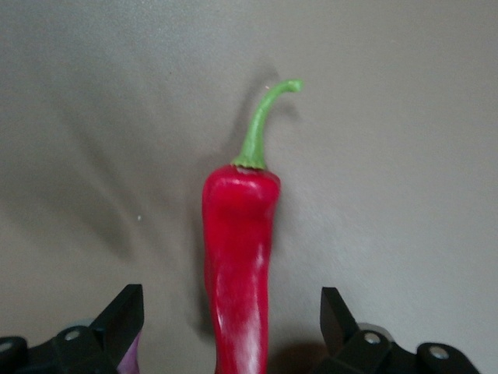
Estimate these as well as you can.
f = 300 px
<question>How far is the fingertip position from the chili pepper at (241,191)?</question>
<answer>about 6.4 centimetres</answer>
